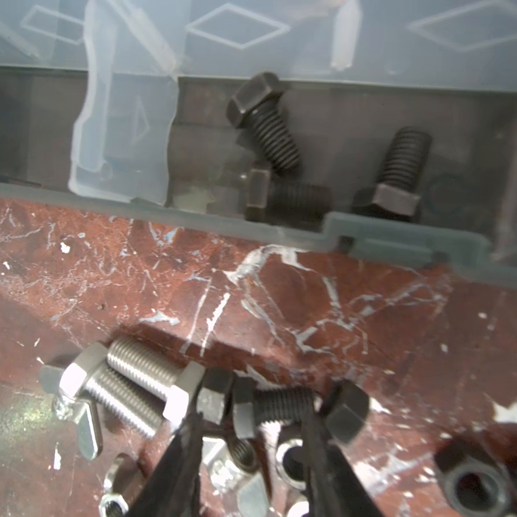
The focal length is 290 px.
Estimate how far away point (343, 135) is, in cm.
12.3
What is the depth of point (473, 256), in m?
0.074
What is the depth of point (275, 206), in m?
0.112
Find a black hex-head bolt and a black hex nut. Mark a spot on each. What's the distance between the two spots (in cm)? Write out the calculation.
Black hex-head bolt: at (252, 106), depth ≈ 11.1 cm
Black hex nut: at (473, 483), depth ≈ 11.4 cm
Offset across the image ≈ 16.1 cm
Depth offset = 11.4 − 11.1 = 0.3 cm
Distance = √(offset across the image² + depth offset²) = √(16.1² + 0.3²) = 16.1 cm
